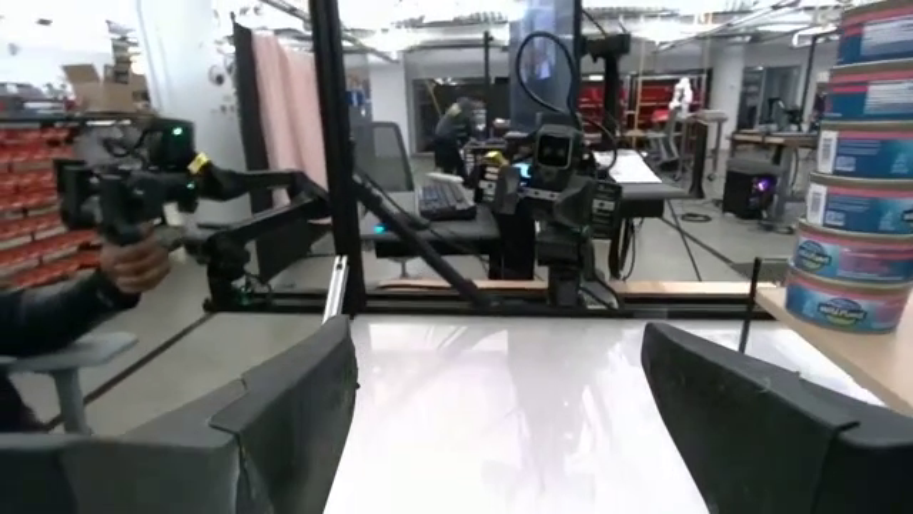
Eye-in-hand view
Prompt: Starting from the current fingertip position, how should the arm move in the gripper frame to reach the top can @ <876, 23>, in metres?
Response: 0.281 right, 0.098 up and 0.268 forward

